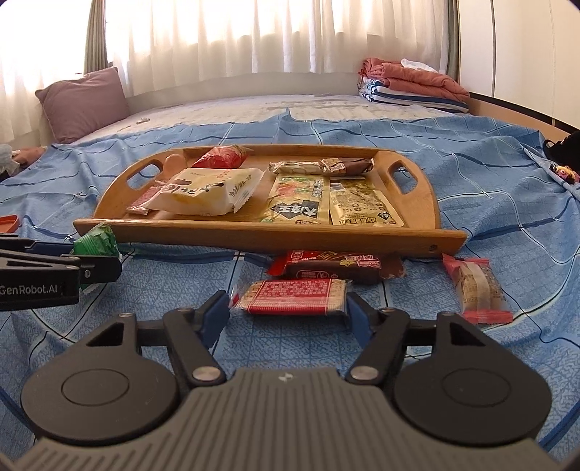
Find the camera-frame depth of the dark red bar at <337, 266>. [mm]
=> 180
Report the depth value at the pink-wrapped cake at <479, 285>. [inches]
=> 6
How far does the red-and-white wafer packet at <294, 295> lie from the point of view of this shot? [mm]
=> 151
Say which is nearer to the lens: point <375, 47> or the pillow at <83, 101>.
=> pillow at <83, 101>
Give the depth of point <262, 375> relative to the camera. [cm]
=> 6
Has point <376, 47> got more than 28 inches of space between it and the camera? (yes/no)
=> yes
